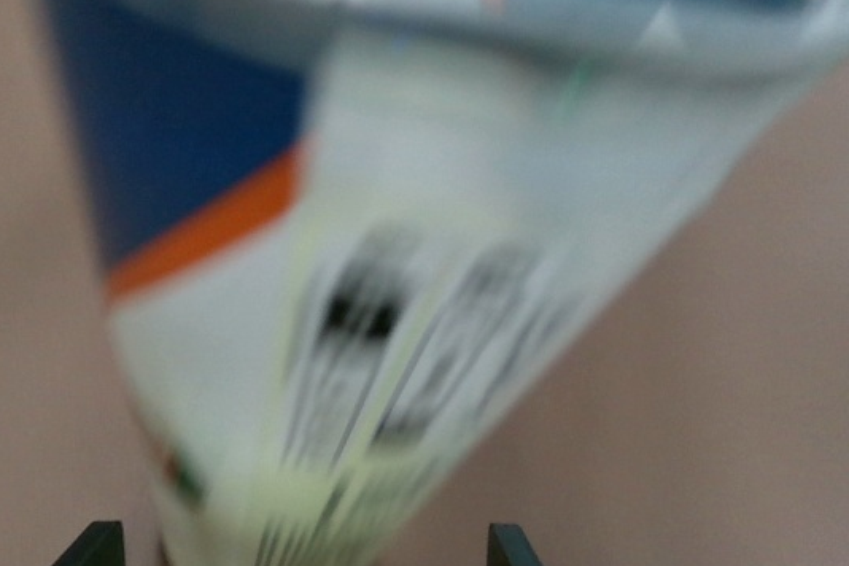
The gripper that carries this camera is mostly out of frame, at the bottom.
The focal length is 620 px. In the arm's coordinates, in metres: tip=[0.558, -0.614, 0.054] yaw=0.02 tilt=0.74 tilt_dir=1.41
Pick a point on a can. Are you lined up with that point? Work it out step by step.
Can: pixel (387, 290)
Going straight down, the gripper lands at: (306, 559)
Error right in the image ≈ 0.000 m
Error up in the image ≈ 0.005 m
Image right, in the arm's axes = (cos(yaw), sin(yaw)) = (cos(0.02), sin(0.02)) = (1.000, 0.020)
Image up, in the arm's axes = (-sin(yaw), cos(yaw)) = (-0.020, 1.000)
Move = error right · image right + error up · image up = 0.000 · (1.000, 0.020) + 0.005 · (-0.020, 1.000) = (0.000, 0.005) m
New position = tip + move = (0.558, -0.614) + (0.000, 0.005) = (0.558, -0.609) m
Distance to move = √(0.000² + 0.005²) = 0.005 m
Lined up (within 0.02 m)? 0.005 < 0.02, so yes
